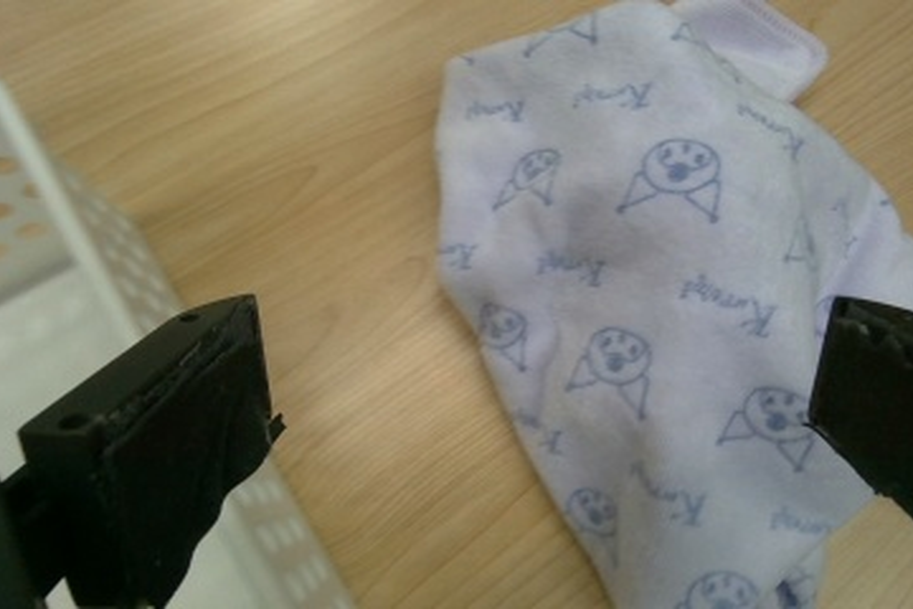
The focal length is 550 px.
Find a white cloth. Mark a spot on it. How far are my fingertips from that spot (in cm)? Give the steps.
Where the fingertips would meet: at (528, 341), depth ≈ 11.4 cm
White cloth: at (665, 222), depth ≈ 16.3 cm
Forward = object depth − fingertip depth = 16.3 − 11.4 = 4.9 cm
Right of the fingertips ≈ 4.5 cm
Down from the fingertips ≈ -3.2 cm
Straight-line distance = √(forward² + right² + down²) = √(4.9² + 4.5² + (-3.2)²) = 7.4 cm
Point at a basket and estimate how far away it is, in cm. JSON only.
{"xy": [57, 290], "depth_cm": 22.2}
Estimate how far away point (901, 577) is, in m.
0.204
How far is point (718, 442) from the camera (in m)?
0.162
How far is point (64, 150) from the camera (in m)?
0.240
